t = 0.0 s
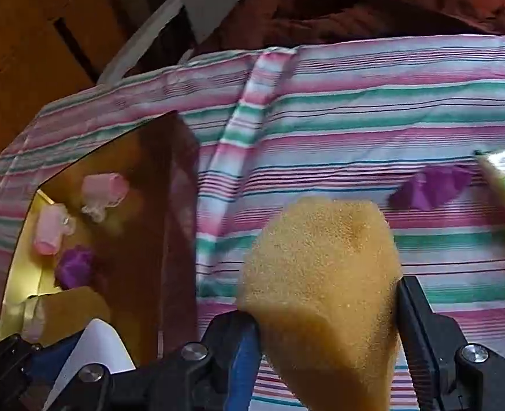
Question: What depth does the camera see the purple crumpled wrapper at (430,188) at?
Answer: 9.3 inches

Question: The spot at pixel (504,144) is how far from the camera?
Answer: 10.4 inches

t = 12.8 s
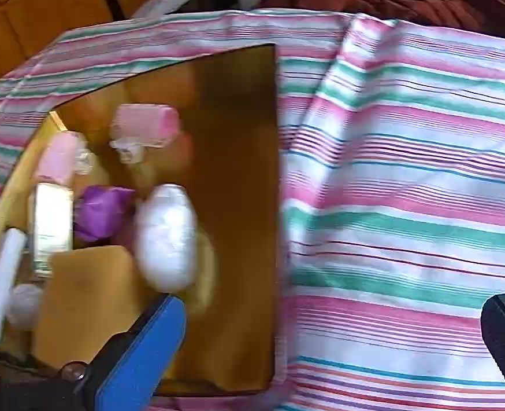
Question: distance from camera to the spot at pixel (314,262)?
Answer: 8.8 inches

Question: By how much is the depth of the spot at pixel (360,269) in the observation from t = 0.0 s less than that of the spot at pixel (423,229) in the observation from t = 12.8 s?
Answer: 4.6 inches

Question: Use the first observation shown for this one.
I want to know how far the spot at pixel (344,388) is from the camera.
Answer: 3.6 inches

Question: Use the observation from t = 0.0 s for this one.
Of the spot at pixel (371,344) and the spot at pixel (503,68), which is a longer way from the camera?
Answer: The spot at pixel (503,68)

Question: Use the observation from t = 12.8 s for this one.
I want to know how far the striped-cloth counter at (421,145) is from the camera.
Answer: 10.0 inches

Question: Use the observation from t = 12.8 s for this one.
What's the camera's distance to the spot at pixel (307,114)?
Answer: 11.9 inches

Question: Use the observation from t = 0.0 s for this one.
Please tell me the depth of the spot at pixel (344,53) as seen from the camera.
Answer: 16.7 inches

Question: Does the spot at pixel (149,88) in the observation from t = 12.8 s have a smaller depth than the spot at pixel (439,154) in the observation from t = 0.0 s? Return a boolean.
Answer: False

